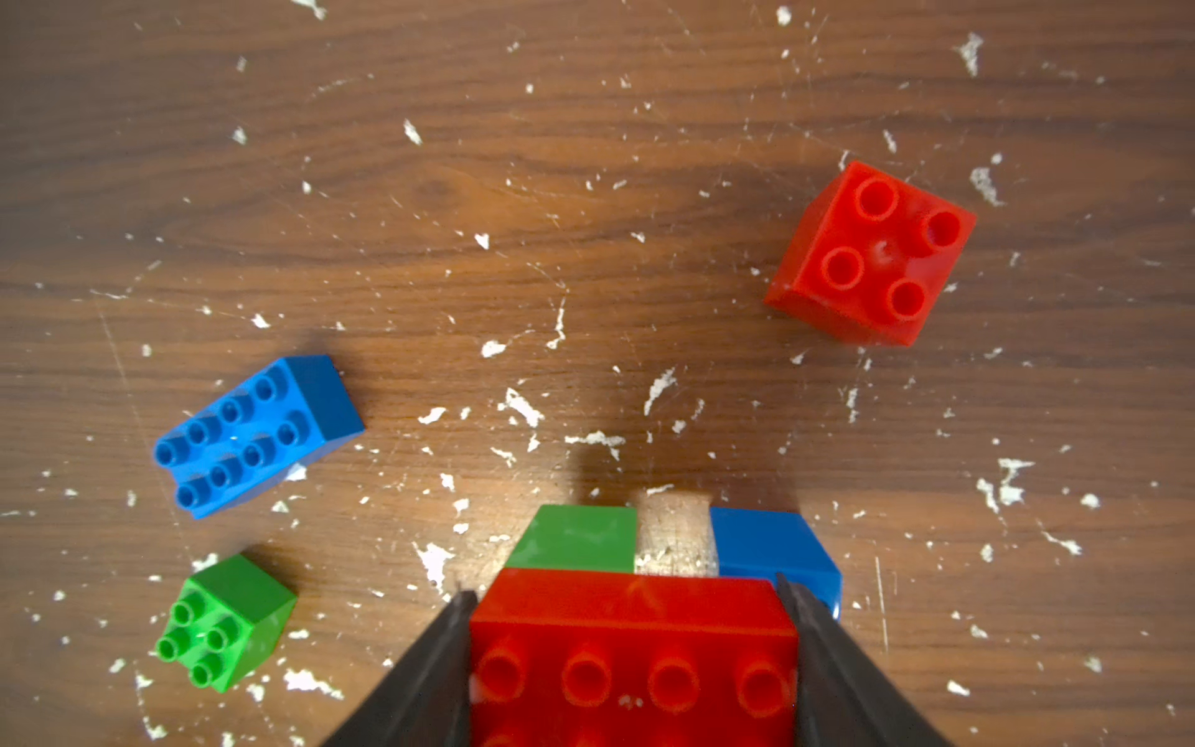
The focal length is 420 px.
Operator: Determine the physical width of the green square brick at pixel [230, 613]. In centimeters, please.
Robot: Roughly 4.0cm.
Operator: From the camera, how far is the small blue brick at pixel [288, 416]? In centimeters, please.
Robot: About 14.5cm.
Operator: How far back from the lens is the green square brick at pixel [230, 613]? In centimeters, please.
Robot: It's 15.6cm away.
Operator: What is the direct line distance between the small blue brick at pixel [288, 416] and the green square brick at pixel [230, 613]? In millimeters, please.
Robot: approx 77mm
